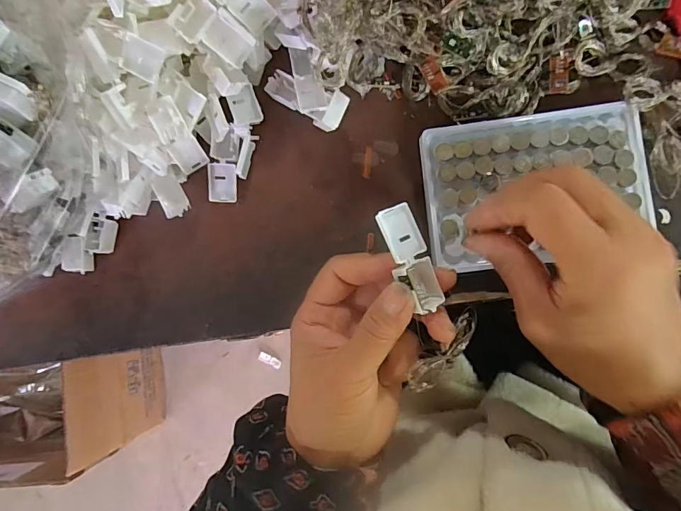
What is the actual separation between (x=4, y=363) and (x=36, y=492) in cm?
105.4

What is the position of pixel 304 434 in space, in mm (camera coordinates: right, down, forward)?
(-20, 100, 238)

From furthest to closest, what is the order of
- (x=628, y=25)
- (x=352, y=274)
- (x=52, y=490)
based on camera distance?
(x=52, y=490) > (x=628, y=25) > (x=352, y=274)

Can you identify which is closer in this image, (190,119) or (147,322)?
(190,119)

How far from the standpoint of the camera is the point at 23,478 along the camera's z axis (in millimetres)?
825

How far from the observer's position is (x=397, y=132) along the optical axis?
0.297 m

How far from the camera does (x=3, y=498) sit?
3.589 ft

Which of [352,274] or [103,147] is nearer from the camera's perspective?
[352,274]

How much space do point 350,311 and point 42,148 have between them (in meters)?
0.214

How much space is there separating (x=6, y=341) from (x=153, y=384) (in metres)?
0.739

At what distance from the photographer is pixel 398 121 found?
296 mm

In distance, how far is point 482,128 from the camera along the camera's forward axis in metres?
0.278

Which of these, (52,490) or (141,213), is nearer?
(141,213)

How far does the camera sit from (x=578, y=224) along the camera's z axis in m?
0.182

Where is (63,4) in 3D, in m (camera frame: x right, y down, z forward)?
(-0.160, -0.145, 0.247)

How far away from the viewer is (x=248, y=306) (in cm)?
31.4

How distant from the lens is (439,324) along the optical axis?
22.1 cm

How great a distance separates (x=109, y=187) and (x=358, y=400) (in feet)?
0.707

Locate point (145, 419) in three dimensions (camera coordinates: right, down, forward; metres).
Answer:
(-0.441, 0.370, 0.968)

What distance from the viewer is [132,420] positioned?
93.0 centimetres

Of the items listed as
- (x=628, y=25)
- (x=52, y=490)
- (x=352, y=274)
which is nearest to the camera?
(x=352, y=274)

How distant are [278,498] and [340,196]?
7.44 inches

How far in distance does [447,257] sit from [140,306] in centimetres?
22.4
